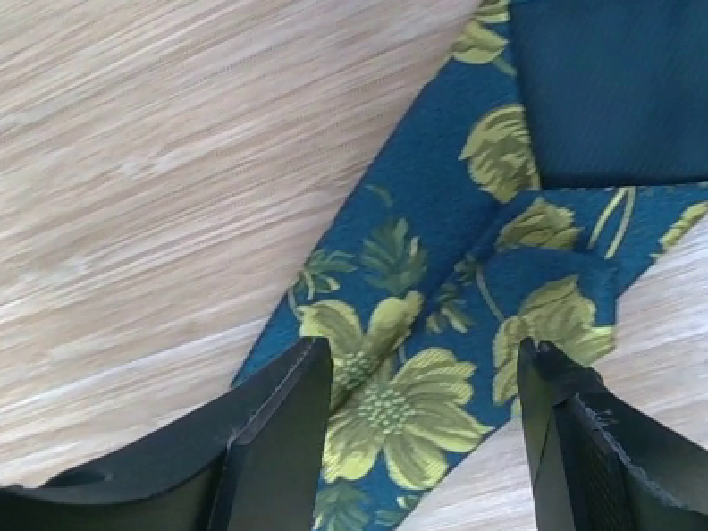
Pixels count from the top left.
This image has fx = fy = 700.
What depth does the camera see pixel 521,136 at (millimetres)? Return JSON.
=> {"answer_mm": 161}
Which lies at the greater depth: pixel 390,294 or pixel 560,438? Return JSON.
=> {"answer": "pixel 390,294"}
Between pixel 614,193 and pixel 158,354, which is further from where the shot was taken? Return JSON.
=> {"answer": "pixel 158,354"}
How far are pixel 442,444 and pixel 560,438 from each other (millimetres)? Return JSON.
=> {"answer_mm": 72}
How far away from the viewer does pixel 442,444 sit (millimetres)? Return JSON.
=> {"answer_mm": 177}
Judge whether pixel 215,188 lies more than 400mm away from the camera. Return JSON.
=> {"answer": false}
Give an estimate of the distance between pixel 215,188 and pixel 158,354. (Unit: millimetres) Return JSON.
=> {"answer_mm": 51}
